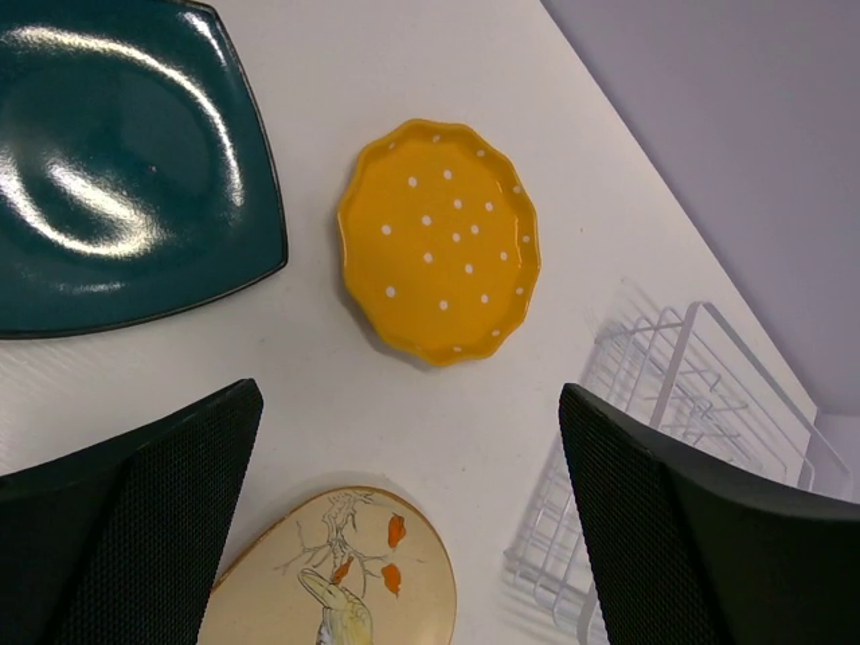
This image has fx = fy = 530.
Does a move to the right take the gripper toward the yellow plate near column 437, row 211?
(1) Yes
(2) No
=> (1)
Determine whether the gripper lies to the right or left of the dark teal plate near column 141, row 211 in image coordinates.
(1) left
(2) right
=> (2)
